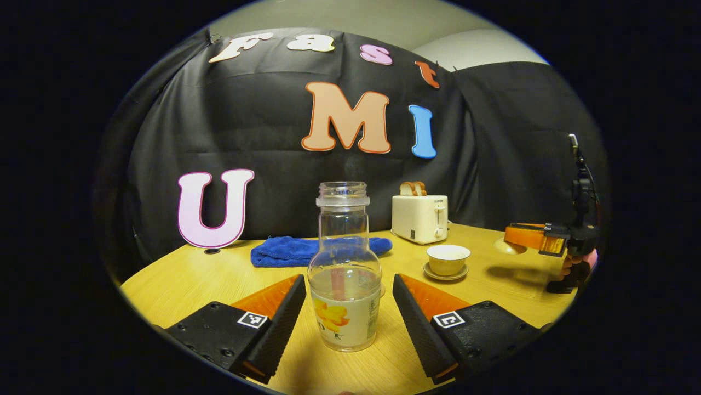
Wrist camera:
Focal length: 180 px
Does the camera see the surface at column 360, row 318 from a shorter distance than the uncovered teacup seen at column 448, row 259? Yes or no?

Yes

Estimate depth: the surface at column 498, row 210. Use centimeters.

About 79.2 centimeters.

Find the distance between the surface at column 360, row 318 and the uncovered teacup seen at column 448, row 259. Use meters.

Somewhere around 0.263 meters.

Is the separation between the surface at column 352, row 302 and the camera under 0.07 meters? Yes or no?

No

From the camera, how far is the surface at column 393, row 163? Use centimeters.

Depth: 76.4 centimeters.

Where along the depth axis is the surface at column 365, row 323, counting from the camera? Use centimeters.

About 11.4 centimeters from the camera.

